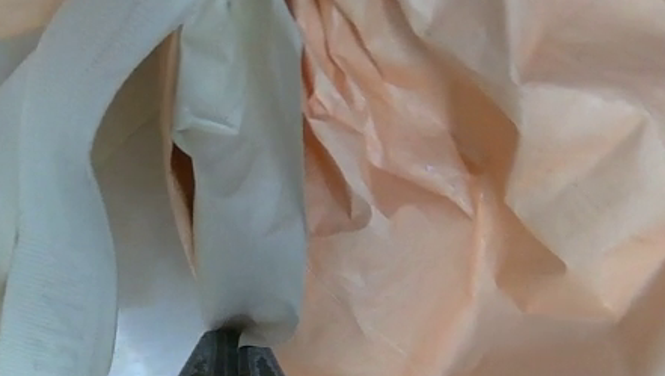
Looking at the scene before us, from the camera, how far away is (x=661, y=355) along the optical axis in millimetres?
180

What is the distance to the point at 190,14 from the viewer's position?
0.144 meters

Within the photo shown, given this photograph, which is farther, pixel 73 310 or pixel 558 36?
pixel 558 36

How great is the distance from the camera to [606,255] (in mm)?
177

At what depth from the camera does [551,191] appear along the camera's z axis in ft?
0.563

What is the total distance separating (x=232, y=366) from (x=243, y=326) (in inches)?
0.98

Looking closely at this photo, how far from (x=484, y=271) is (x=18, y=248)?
116 mm

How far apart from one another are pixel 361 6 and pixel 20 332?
10.7 cm

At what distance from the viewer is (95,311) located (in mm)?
136

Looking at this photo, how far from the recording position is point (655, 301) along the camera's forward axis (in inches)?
7.13

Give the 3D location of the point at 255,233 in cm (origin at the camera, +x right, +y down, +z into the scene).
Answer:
(-1.7, 1.0, 14.2)

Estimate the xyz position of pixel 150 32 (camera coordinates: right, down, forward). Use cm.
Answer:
(-3.9, -3.3, 13.9)

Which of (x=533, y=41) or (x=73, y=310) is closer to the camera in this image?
(x=73, y=310)

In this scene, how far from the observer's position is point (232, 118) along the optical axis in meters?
0.143

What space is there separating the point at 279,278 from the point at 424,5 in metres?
0.073

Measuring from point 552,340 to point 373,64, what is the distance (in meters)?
0.088

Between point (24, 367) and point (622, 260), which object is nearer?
point (24, 367)

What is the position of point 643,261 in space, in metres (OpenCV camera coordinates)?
(0.081, 0.020, 0.180)

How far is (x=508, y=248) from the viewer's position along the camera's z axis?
0.176 metres

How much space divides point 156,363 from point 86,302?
0.142 ft

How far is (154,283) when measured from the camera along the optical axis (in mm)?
167
